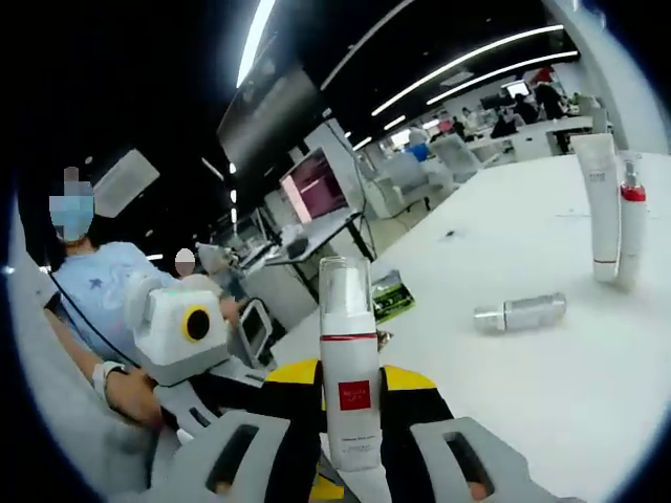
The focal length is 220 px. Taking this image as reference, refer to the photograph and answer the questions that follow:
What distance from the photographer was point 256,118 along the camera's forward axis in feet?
2.00

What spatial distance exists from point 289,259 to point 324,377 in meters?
0.53

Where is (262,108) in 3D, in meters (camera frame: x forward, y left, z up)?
(0.566, 0.289, 0.515)

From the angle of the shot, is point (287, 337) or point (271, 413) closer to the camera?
point (271, 413)

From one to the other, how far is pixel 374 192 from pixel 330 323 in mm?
3594

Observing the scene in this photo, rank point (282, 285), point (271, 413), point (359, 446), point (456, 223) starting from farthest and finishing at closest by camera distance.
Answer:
1. point (282, 285)
2. point (456, 223)
3. point (359, 446)
4. point (271, 413)

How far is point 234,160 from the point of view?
836 millimetres

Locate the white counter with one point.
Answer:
(545,378)

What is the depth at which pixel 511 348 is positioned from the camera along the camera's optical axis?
18.9 centimetres

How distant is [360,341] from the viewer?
9.8cm

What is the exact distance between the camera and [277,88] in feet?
1.61

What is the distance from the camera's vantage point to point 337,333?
0.10 meters

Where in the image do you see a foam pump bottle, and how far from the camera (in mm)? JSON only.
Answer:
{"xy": [348, 367], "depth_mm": 95}

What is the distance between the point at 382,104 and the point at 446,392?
5515mm

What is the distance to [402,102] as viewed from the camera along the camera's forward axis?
13.682ft

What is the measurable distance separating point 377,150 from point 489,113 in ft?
9.27

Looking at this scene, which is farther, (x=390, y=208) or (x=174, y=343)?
(x=390, y=208)

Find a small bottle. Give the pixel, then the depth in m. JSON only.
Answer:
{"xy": [522, 311], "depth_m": 0.189}

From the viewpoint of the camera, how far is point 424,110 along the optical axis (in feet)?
13.40

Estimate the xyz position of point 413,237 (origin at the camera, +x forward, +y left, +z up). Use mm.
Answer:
(616, -185, 73)
